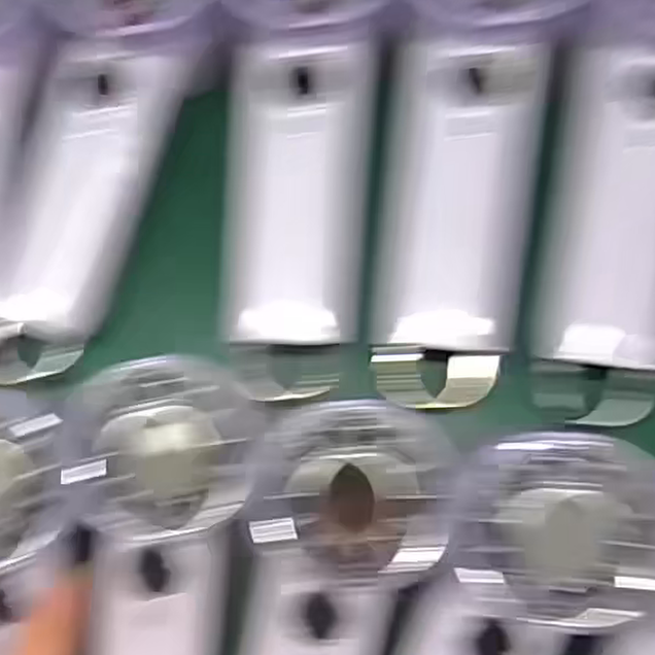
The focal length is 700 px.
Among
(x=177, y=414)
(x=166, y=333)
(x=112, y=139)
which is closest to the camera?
(x=177, y=414)

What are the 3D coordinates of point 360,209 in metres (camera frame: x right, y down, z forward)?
(0.011, -0.045, 0.295)

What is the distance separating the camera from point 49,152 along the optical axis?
0.281 metres

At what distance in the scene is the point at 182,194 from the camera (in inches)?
12.56

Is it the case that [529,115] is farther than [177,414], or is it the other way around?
[529,115]

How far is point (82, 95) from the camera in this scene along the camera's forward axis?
0.916 feet

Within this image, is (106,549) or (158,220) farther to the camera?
(158,220)

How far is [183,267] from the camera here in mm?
321

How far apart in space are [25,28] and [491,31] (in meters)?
0.175

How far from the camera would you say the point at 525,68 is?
0.288 meters

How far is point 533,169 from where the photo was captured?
0.294 metres

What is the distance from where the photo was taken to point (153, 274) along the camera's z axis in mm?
315

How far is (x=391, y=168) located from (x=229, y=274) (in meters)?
0.075

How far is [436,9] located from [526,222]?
0.084 metres

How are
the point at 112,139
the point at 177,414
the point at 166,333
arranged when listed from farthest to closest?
the point at 166,333
the point at 112,139
the point at 177,414

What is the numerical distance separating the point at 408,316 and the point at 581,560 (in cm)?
10.9

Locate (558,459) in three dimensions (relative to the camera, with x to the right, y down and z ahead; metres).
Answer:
(0.070, 0.042, 0.230)

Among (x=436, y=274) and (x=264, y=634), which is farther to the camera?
(x=436, y=274)

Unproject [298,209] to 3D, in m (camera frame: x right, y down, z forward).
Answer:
(-0.014, -0.046, 0.293)

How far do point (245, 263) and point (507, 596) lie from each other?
0.156m

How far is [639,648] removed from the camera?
24.1 centimetres

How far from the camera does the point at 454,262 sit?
293 mm

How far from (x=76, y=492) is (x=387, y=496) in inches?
4.03
